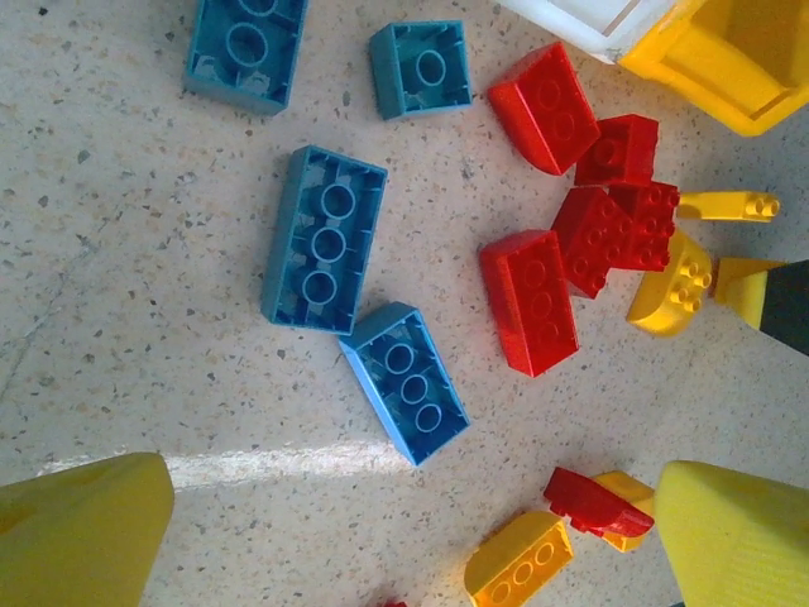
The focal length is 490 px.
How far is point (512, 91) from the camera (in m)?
0.20
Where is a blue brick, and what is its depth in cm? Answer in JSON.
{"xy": [392, 353], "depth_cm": 20.8}
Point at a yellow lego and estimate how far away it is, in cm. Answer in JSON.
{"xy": [666, 302], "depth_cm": 28.1}
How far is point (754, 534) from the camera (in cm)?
6.7
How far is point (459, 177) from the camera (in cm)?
22.5
